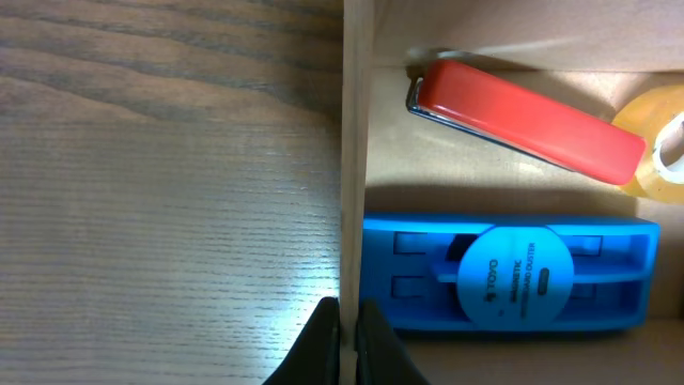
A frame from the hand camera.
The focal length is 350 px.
Estimate the camera's range to the surface at (634,309).
A: 6.2 inches
B: 4.2 inches
A: 6.2 inches
Give me the depth of the surface at (241,268).
A: 1.6 inches
B: 14.5 inches
C: 3.4 inches
D: 7.0 inches
D: 7.0 inches
how far between the surface at (648,230) and the surface at (634,309)
A: 1.5 inches
B: 0.7 inches
A: 1.5 inches
Looking at this photo, is the surface at (15,273) or the surface at (337,318) farther from where the picture was taken?
A: the surface at (337,318)
B: the surface at (15,273)
B: the surface at (15,273)
Estimate the camera's range to the surface at (66,226).
A: 3.3 inches
B: 13.6 inches
C: 6.7 inches
D: 1.6 inches
C: 6.7 inches
Distance of the surface at (60,226) from the lens?
A: 12.3 inches
B: 6.7 inches
B: 6.7 inches
